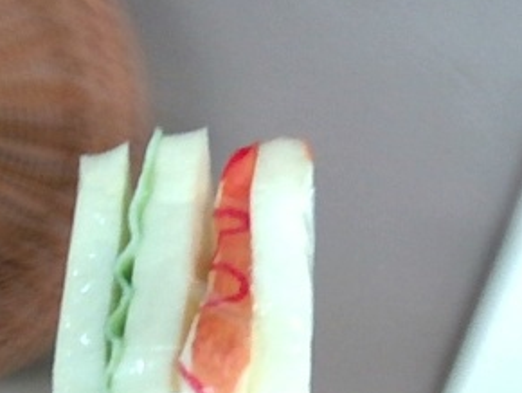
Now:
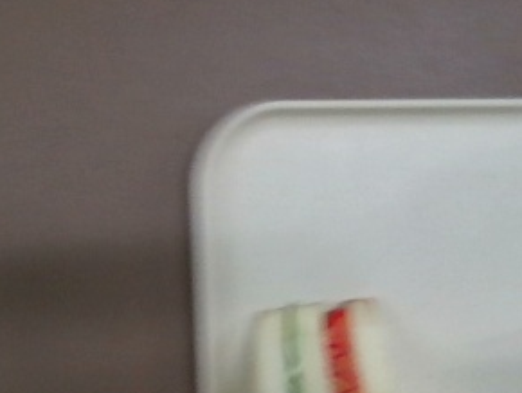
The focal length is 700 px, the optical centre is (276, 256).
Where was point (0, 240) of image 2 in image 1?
[414, 69]
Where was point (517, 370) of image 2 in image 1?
out of view
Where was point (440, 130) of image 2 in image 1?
out of view
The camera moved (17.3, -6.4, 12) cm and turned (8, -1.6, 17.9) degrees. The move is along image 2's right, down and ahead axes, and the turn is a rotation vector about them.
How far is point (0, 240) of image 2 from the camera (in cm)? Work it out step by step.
In image 1: (414, 69)
Lens distortion: small
Without the rotation = (414, 69) rotated by (-8, 1.6, -17.9) degrees = (382, 133)
Disparity in x = 382 - 0 = 382 px
Pixels from centre = 382 - 276 = 106 px
Depth = (focal length * move right - pixels from centre * move ahead) / disparity = (700 * 17.3 - 106 * 12) / 382 = (12110 - 1272) / 382 = 10838 / 382 = 28.4 cm
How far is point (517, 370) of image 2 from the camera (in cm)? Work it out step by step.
In image 1: out of view, so can't triangulate
Depth ≈ 30.4 cm
